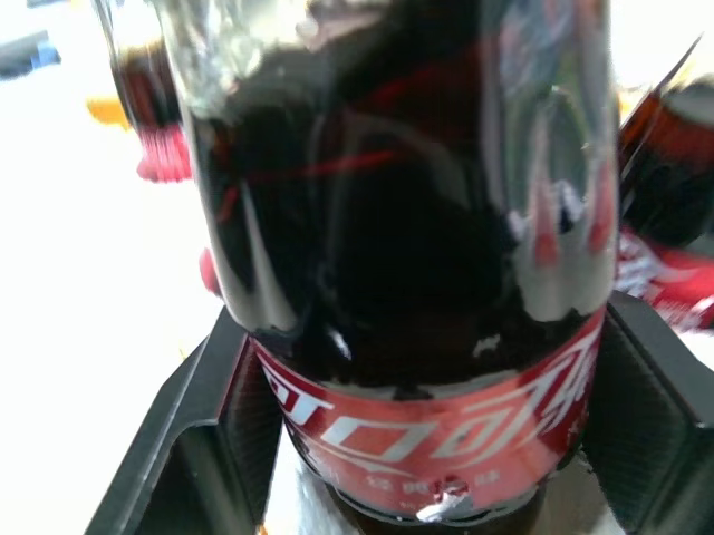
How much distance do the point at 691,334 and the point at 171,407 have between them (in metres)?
0.10

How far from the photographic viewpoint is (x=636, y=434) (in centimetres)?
6.2

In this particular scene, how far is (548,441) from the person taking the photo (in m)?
0.06

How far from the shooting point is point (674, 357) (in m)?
0.06

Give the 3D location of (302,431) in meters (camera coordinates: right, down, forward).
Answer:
(-0.007, 0.024, 0.064)

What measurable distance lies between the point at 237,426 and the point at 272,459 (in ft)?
0.05

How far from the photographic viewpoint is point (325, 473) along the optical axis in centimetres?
6.8

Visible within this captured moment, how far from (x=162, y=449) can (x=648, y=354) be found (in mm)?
67

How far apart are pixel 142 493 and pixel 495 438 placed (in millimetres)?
44

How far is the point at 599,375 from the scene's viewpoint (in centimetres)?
6.9

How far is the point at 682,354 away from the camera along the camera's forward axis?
0.198 feet

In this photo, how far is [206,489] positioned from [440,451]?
1.27 inches

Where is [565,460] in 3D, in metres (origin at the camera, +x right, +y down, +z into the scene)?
(0.033, 0.030, 0.068)

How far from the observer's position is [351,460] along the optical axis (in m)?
0.06

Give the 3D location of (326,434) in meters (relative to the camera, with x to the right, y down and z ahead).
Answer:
(-0.004, 0.023, 0.060)

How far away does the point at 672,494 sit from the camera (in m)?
0.06

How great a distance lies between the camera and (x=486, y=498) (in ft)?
0.20
